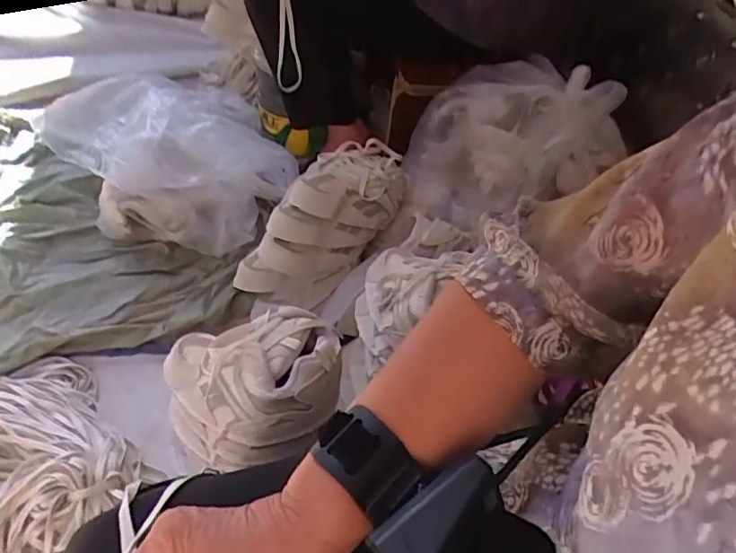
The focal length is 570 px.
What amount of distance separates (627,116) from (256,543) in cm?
94.4

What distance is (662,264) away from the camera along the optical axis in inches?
9.85

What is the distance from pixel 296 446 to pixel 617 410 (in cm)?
40.7

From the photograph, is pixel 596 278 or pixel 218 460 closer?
pixel 596 278

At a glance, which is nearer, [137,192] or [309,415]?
[309,415]

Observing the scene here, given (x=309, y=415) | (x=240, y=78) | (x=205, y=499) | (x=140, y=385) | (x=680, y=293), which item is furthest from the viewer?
(x=240, y=78)

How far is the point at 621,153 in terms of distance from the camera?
3.379 feet

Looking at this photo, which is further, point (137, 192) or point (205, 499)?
point (137, 192)

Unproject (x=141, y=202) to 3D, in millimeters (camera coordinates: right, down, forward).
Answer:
(-400, -131, 1009)

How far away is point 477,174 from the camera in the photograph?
931mm

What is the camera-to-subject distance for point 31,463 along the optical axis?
0.733m

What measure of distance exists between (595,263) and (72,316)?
0.904m

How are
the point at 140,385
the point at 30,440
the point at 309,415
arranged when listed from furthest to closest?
the point at 140,385, the point at 30,440, the point at 309,415

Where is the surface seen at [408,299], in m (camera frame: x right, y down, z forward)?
(0.042, 0.024, 0.590)

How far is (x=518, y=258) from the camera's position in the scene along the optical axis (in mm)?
294

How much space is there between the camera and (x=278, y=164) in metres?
1.108

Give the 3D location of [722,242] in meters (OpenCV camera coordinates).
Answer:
(0.125, -0.012, 0.201)

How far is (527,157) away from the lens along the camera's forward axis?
92.8 cm

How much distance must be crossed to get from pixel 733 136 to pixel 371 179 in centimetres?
68.9

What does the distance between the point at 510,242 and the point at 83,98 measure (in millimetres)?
1167

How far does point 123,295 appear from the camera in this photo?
970 mm

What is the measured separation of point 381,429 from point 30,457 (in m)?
0.649

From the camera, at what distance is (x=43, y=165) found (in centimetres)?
118.0
